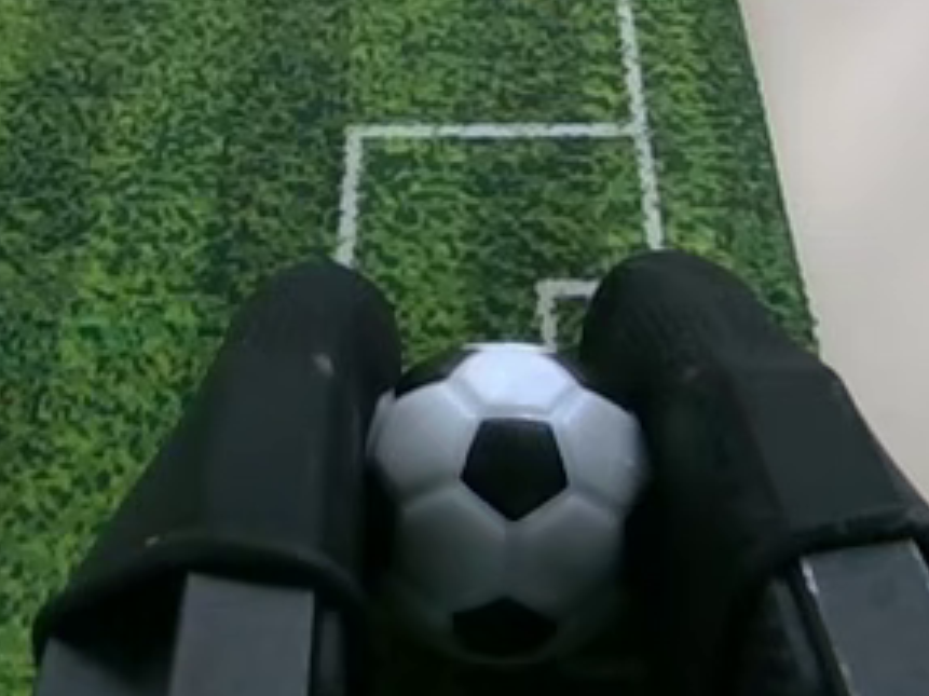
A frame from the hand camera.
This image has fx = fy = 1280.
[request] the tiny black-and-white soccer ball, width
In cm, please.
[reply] 1.5
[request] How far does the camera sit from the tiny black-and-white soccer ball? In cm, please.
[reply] 7.7
